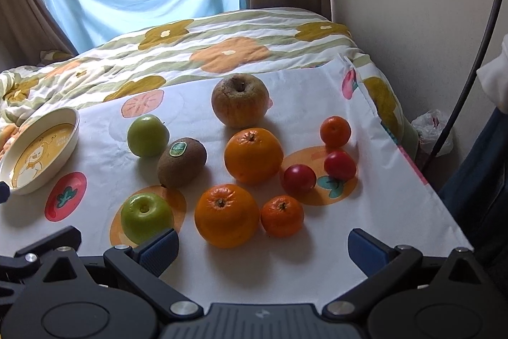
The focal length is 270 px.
**which one closer to camera, the plastic bag at <431, 130> or the wrinkled apple at <240, 100>? Answer in JSON.**
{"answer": "wrinkled apple"}

**Across, is the kiwi at <182, 161> bigger than 8 centimeters? Answer in JSON.**
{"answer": false}

**Camera-to-empty duck-print bowl at <40, 155> range? (Unit: centimetres) Answer in JSON.**
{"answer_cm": 35.2}

